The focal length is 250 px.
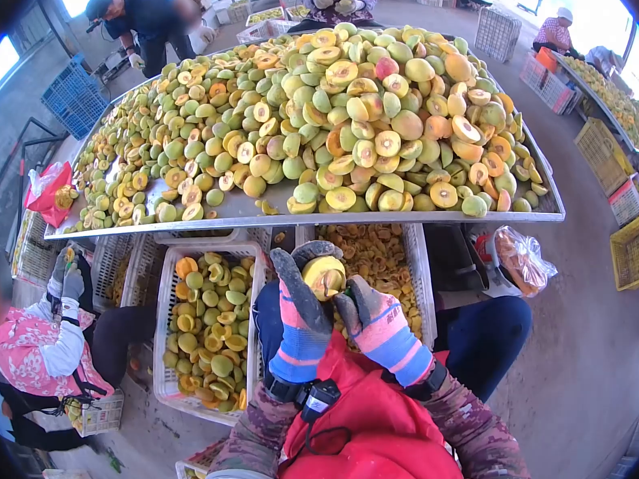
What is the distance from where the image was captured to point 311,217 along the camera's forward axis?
515 mm

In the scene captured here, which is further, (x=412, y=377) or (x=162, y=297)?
(x=162, y=297)

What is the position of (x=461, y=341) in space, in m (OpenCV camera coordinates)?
(0.303, 0.219, 0.437)

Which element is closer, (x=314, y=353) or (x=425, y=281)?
(x=314, y=353)

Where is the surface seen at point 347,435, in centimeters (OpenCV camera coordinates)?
(4.3, 31.5, 30.6)

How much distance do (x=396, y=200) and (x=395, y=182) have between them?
0.131ft

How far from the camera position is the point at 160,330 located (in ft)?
2.091

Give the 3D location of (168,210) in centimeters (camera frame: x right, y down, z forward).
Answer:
(-41.3, -8.1, 58.8)

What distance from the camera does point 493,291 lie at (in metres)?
0.722

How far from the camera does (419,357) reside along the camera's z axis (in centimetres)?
27.0

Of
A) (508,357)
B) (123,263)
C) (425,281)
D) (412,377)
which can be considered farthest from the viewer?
(123,263)

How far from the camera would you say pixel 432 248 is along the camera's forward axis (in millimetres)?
786

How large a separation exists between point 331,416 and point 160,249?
0.967 meters

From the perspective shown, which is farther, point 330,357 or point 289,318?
point 330,357

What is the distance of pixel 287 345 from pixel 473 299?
865 mm

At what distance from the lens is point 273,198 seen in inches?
23.93

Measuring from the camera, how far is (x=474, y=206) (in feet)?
1.455

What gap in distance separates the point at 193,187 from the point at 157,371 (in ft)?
1.926

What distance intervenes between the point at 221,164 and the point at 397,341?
580 millimetres

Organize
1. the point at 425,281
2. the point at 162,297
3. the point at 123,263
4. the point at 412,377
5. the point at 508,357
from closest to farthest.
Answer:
the point at 412,377
the point at 508,357
the point at 425,281
the point at 162,297
the point at 123,263

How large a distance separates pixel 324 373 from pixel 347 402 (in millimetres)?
73

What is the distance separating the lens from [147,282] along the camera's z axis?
867mm

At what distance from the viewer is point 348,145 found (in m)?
0.505
